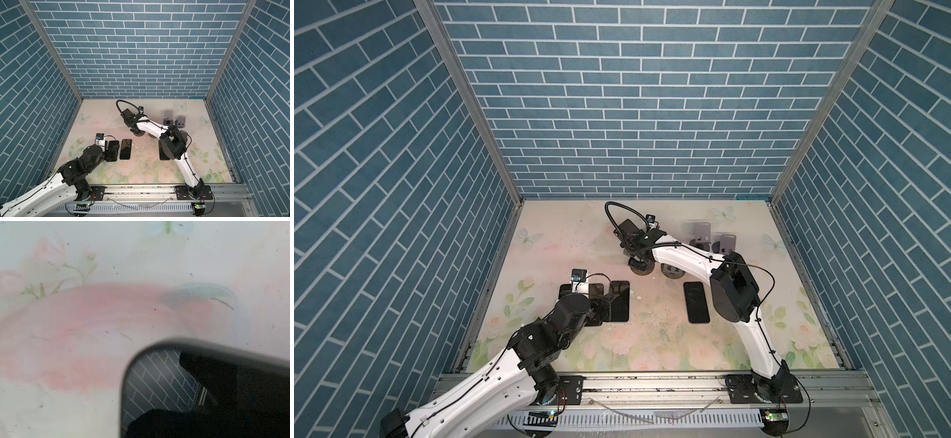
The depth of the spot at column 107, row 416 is 7.8 inches.
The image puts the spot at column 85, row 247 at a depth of 10.1 inches.
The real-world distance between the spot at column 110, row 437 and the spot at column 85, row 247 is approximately 5.5 inches.
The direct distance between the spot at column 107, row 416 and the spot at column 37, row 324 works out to 3.4 inches.
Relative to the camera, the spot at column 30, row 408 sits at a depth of 8.7 inches.
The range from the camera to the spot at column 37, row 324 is 9.6 inches.
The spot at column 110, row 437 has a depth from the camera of 7.5 inches.
